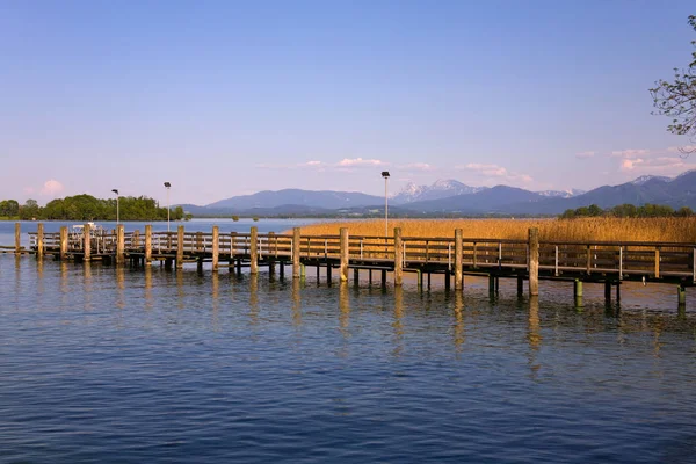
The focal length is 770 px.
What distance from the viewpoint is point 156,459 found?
12.0m

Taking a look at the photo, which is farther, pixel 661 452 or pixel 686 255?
pixel 686 255

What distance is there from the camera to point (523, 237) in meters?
46.6

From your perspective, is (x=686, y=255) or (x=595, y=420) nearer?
(x=595, y=420)

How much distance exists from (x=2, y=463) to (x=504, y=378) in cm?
1069

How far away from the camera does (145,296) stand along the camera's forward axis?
34969 millimetres

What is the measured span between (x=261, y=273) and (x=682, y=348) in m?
32.1

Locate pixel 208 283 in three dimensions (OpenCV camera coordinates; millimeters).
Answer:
(-7657, 2828, 42094)

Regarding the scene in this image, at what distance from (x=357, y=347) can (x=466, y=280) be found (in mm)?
24037

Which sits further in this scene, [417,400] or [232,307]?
[232,307]

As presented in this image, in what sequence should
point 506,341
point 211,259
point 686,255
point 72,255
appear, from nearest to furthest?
point 506,341 → point 686,255 → point 211,259 → point 72,255

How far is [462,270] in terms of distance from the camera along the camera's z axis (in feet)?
118

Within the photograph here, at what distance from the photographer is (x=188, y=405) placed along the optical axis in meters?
15.1

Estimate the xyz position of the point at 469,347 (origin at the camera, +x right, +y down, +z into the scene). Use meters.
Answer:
(3.44, 3.28, 21.83)

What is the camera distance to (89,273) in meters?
48.5

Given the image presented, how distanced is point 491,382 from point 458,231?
725 inches

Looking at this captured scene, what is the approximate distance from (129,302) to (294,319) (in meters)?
8.89

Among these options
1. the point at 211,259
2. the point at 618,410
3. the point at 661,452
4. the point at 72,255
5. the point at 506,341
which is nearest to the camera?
the point at 661,452

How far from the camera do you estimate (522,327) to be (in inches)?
1014

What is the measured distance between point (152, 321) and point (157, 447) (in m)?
14.6

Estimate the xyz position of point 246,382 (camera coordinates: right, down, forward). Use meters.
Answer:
(-2.27, 3.36, 17.19)

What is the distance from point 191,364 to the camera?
19.1 meters

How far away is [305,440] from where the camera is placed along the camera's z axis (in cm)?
1304
